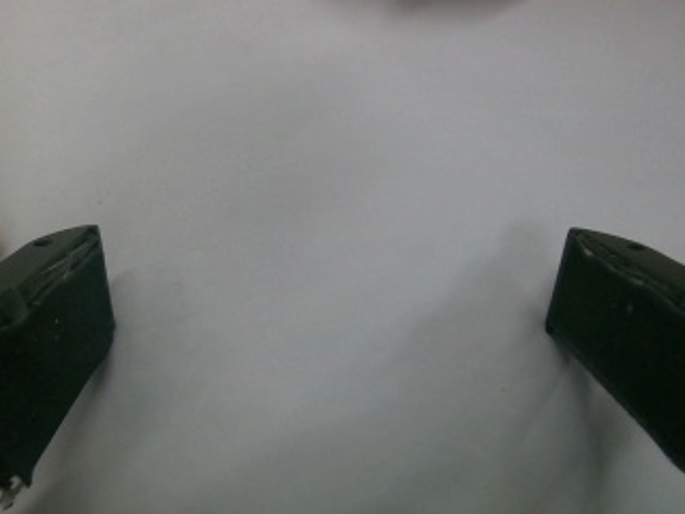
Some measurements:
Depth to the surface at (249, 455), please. 8.6 centimeters
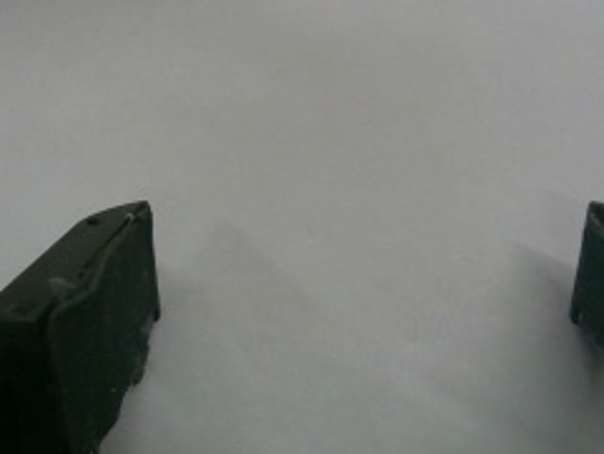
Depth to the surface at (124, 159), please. 12.5 centimeters
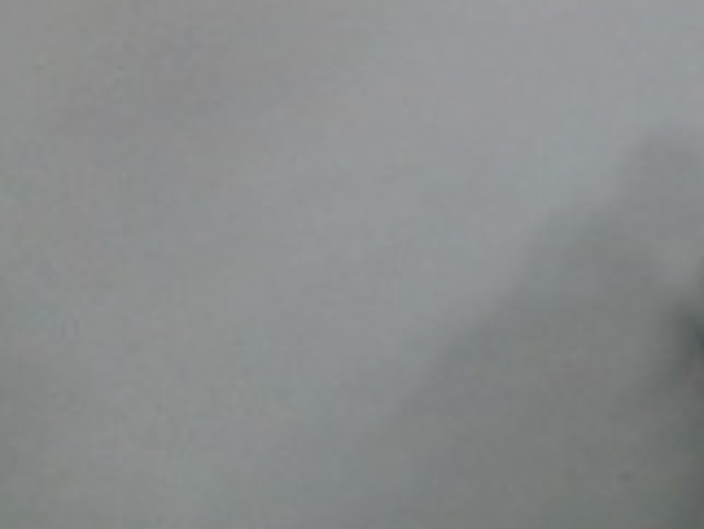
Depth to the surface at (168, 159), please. 10.3 centimeters
